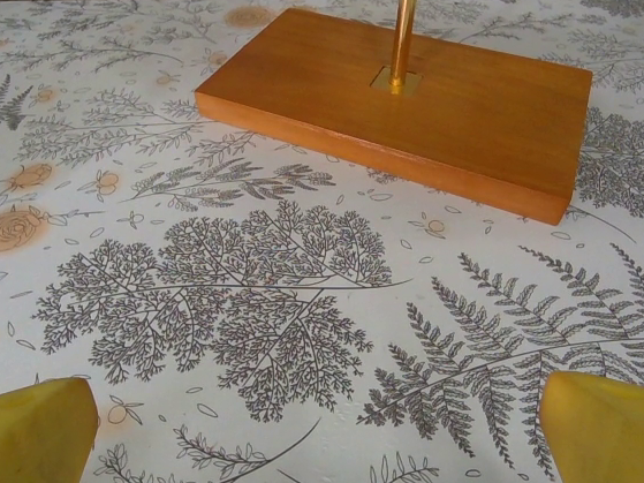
Compared with the jaws, the gold pole at pixel x=408, y=8 is off to the right.
For the fingertips to be even with the gold pole at pixel x=408, y=8, the arm must advance 19.3 cm.
Judging by the wrist camera, the tool tip reaches alignment with the gold pole at pixel x=408, y=8 by moving up.
